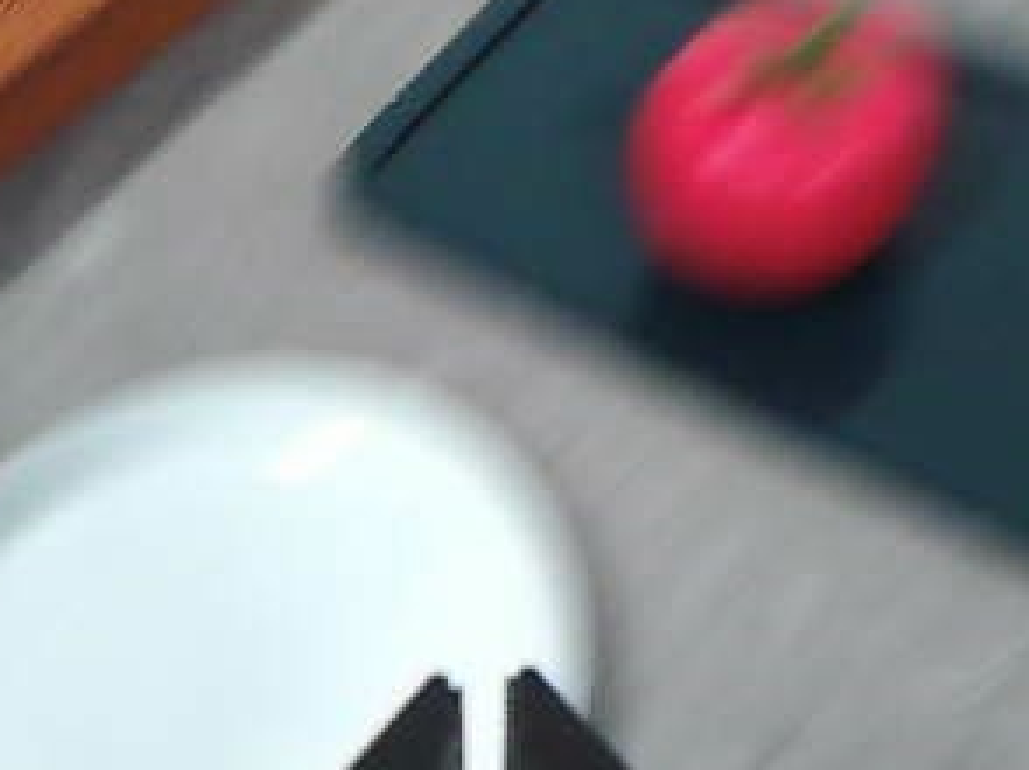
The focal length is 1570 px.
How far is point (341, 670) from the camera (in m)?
0.40
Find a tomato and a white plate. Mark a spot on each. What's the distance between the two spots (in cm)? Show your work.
Tomato: at (785, 138), depth ≈ 41.5 cm
White plate: at (103, 691), depth ≈ 40.5 cm
Offset across the image ≈ 22.8 cm
Depth offset = 41.5 - 40.5 = 1.0 cm
Distance = sqrt(offset across the image^2 + depth offset^2) = sqrt(22.8^2 + 1.0^2) = 22.8 cm
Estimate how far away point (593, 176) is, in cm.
50.2
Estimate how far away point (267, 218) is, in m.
0.51
